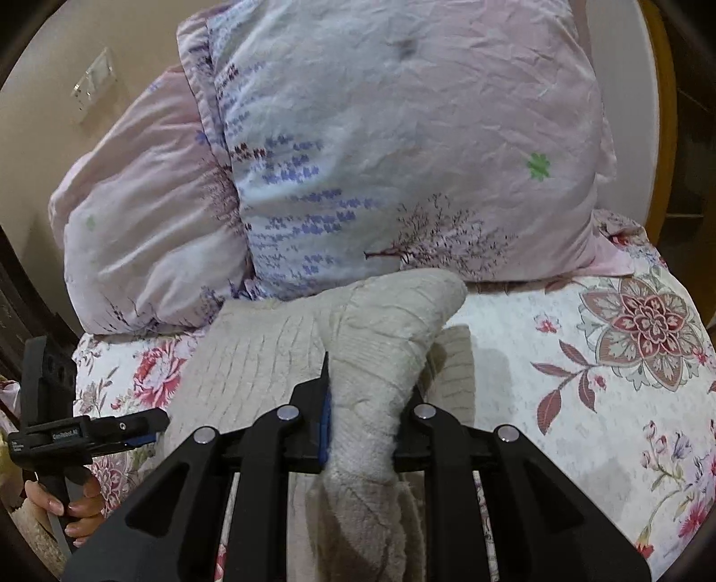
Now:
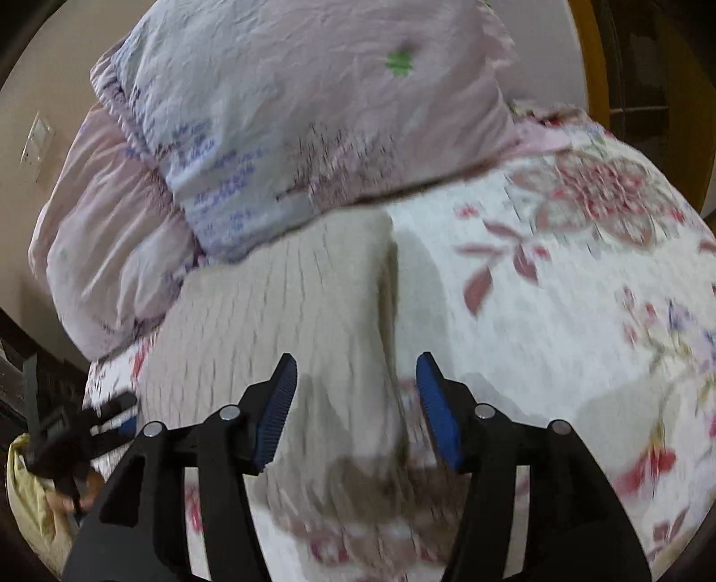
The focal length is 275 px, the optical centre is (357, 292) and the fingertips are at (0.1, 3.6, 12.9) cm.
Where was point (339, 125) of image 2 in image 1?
[463, 206]
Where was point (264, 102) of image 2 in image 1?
[396, 151]
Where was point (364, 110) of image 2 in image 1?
[492, 201]
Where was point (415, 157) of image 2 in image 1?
[517, 260]
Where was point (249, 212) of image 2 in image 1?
[329, 259]
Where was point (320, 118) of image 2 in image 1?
[447, 192]
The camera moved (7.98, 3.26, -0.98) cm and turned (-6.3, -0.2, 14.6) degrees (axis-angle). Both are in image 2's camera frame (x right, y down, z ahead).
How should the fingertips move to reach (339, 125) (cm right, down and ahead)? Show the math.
Match in image 1: (463, 206)
Lens distortion: too large to triangulate
Depth by eye ≈ 20.6 cm
Right of the camera ≈ -1.5 cm
Down from the camera ≈ -14.5 cm
From the fingertips = (right, down, depth) − fingertips = (-1.5, -14.5, 20.6) − (0.1, 3.6, 12.9) = (-1.6, -18.1, 7.7) cm
Between the fingers? no
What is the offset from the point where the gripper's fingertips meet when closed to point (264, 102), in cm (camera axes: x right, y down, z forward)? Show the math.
Match in image 1: (396, 151)
Lens distortion: too large to triangulate
Depth by eye ≈ 18.8 cm
Right of the camera ≈ -8.1 cm
Down from the camera ≈ -16.6 cm
From the fingertips = (right, down, depth) − fingertips = (-8.1, -16.6, 18.8) − (0.1, 3.6, 12.9) = (-8.2, -20.2, 5.9) cm
Between the fingers? no
